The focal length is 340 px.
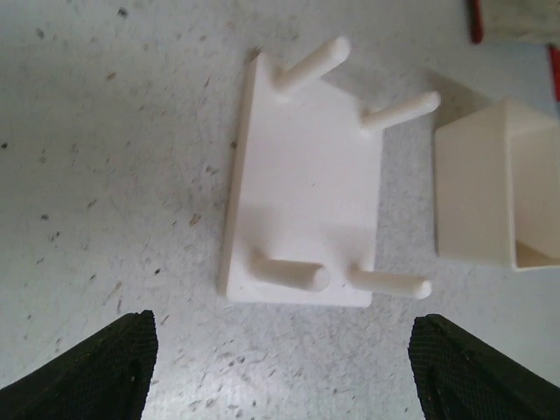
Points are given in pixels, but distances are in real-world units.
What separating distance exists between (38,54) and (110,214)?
86 millimetres

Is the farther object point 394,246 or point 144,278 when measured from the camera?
point 394,246

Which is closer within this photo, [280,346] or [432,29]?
[280,346]

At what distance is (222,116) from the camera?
0.219 meters

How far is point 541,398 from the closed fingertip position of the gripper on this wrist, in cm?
5.8

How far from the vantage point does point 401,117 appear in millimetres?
238

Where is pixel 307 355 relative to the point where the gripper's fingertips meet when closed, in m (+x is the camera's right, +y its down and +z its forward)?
(0.015, 0.067, 0.146)

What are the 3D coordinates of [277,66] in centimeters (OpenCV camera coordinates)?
(-0.5, -9.9, 22.8)

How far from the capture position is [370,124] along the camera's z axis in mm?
260

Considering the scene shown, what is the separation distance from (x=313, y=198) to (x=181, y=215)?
8.9 cm

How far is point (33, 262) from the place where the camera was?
0.528 ft

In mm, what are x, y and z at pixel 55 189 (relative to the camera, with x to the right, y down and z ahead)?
(-114, -12, 168)

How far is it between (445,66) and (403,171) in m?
0.146

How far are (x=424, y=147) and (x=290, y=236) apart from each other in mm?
191

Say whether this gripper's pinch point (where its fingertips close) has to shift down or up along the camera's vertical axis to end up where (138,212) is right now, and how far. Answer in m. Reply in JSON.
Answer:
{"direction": "up", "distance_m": 0.035}

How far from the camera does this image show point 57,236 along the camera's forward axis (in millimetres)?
167

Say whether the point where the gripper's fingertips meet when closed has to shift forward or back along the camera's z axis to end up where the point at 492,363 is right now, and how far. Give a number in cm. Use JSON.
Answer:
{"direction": "back", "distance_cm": 3.1}

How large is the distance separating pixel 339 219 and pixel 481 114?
0.167m

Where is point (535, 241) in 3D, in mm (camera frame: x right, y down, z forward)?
(253, 28, 340)

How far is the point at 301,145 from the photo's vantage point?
0.767ft

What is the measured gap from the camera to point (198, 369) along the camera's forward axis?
0.199m

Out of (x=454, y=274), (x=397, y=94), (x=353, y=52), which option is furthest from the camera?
(x=454, y=274)

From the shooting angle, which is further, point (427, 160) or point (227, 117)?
point (427, 160)

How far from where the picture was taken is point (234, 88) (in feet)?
0.738

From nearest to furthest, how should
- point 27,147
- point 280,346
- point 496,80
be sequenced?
point 27,147, point 280,346, point 496,80

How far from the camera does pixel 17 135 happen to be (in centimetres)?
16.1

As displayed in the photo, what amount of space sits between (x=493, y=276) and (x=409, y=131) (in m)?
0.205
